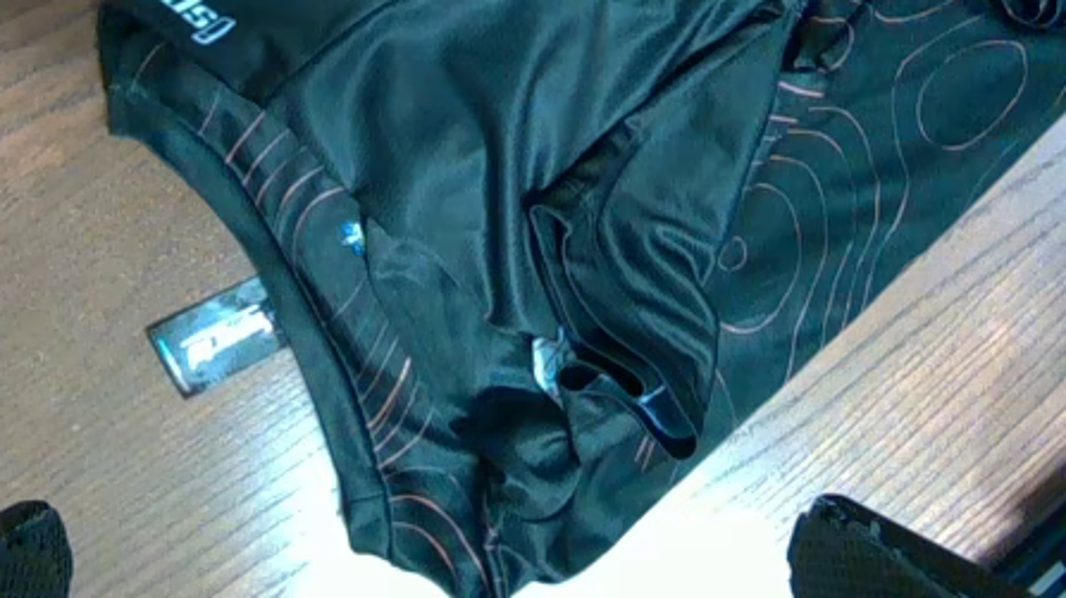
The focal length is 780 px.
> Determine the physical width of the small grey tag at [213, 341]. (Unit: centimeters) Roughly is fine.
I'd say 3 centimeters.
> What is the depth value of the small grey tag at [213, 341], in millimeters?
It's roughly 294 millimeters from the lens.
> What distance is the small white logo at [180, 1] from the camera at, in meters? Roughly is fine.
The camera is 0.27 meters from the small white logo at [180, 1].
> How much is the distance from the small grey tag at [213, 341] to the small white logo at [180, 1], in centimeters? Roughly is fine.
About 12 centimeters, straight-line.
